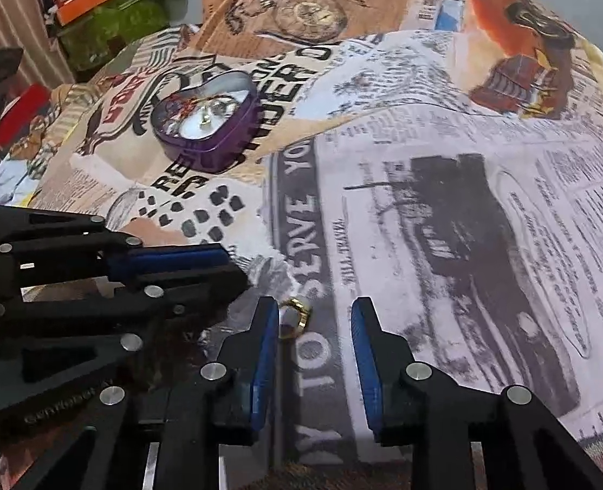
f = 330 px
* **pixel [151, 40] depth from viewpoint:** 90 cm
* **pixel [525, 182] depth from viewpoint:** 19 cm
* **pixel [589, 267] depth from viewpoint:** 15 cm
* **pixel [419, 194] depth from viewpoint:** 18 cm
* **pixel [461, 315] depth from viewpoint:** 14 cm
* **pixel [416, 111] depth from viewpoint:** 21 cm
